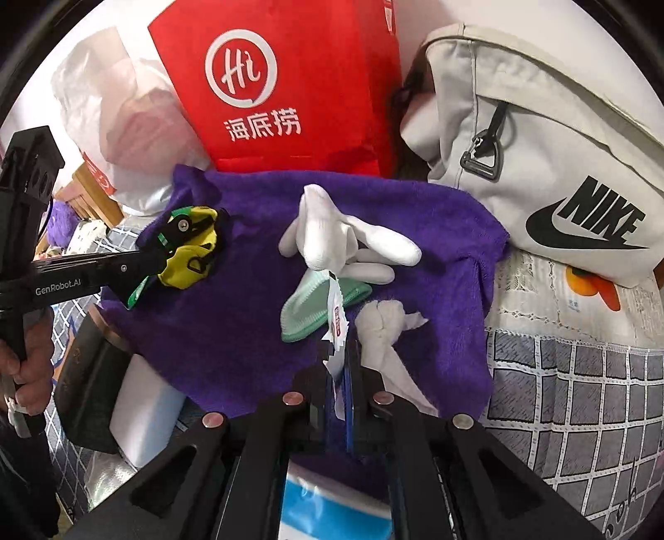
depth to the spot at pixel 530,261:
18.3 cm
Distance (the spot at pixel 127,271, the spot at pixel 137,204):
23.7 cm
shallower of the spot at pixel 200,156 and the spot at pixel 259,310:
The spot at pixel 259,310
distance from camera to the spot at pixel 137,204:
28.6 cm
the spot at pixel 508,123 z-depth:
12.5 cm
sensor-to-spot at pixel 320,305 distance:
17.0 cm
